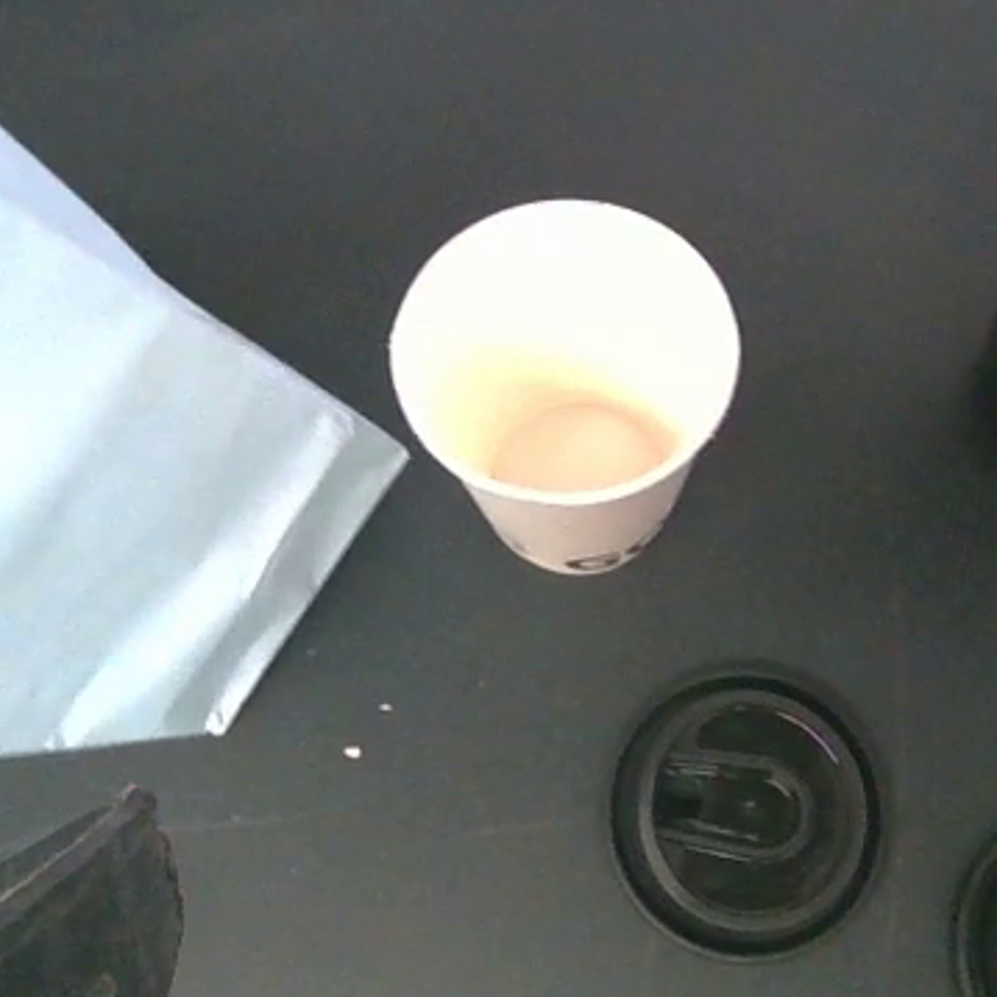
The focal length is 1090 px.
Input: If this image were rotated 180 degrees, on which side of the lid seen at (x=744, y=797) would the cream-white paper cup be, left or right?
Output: right
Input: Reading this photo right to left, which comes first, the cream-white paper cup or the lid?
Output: the lid
